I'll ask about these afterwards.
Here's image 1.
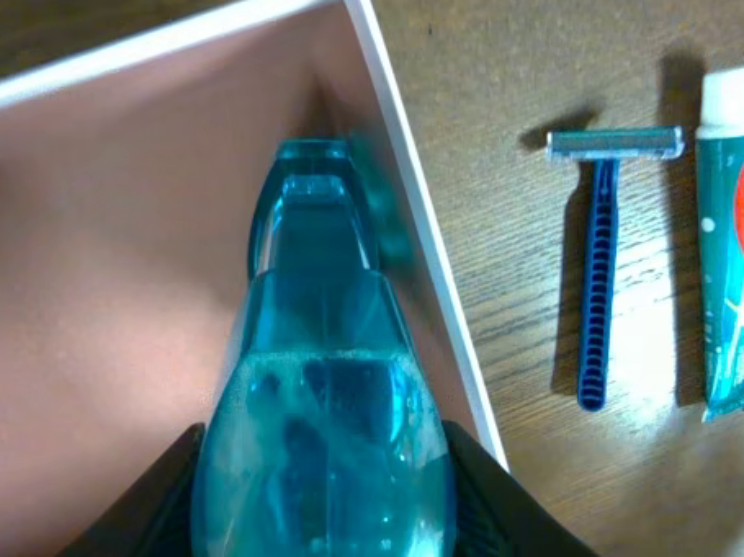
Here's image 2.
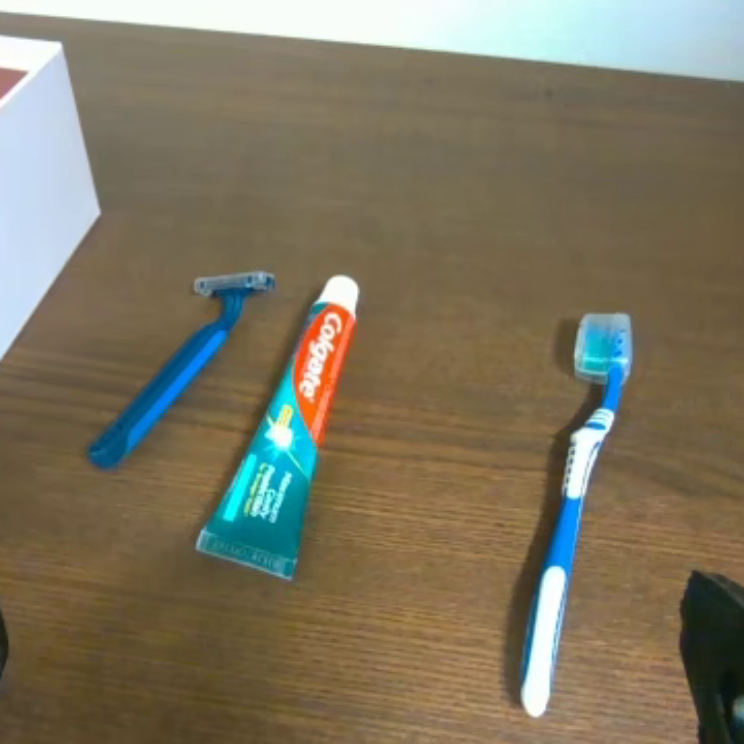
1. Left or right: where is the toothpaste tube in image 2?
left
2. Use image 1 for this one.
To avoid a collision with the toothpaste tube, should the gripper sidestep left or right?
left
